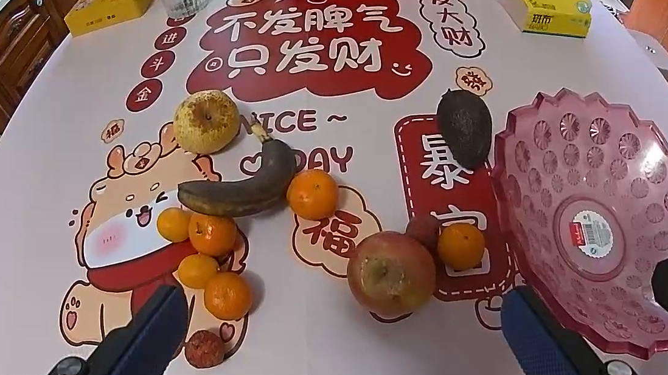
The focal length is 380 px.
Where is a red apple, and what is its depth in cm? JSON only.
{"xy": [392, 273], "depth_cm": 25.9}
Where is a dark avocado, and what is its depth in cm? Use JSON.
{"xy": [465, 130], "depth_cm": 34.1}
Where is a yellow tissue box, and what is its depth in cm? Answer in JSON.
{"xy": [547, 5], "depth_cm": 47.2}
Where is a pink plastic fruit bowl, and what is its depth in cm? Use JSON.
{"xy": [605, 221], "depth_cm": 31.9}
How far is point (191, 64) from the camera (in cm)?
48.0
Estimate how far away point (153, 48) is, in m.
0.513
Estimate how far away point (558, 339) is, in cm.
7.6
